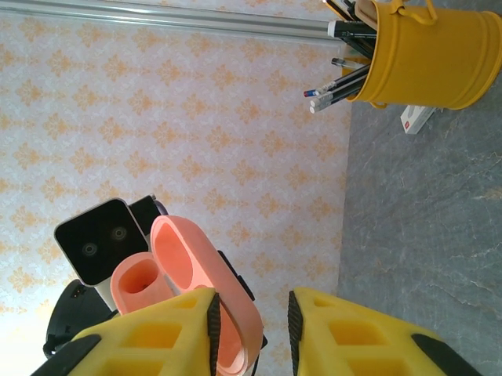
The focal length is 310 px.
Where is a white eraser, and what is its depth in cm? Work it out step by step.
Pixel: (416, 117)
Endpoints: (405, 109), (424, 123)
Size in pixels = √((424 − 405)² + (123 − 109)²) = 24 px
Actual size ≈ 3.1 cm
Distance from the camera = focal length × actual size / size in pixels = 310 × 3.1 / 24 = 40.0 cm
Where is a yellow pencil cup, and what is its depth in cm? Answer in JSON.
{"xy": [438, 56], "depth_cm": 26.7}
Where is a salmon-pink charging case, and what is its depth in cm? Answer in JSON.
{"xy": [176, 258], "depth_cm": 11.3}
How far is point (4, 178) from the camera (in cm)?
68.9
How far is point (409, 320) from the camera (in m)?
0.382
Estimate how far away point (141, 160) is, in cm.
70.1
